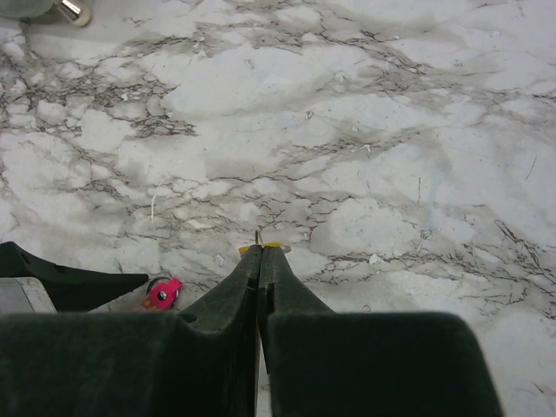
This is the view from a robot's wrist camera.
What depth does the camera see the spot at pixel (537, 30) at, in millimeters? roughly 278 millimeters
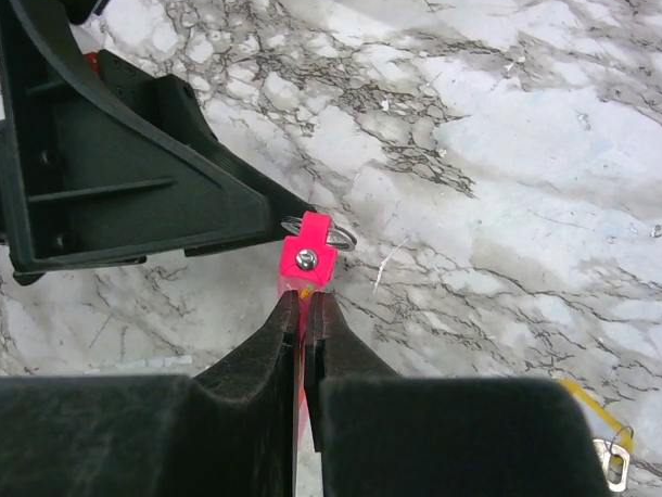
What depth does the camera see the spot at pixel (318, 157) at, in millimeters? roughly 307 millimeters
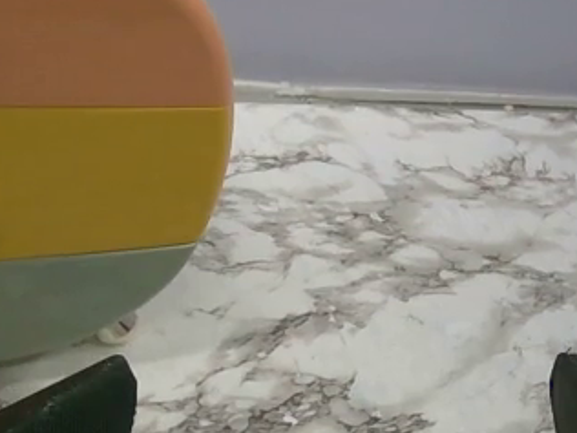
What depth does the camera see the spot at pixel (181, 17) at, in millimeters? roughly 280 millimeters
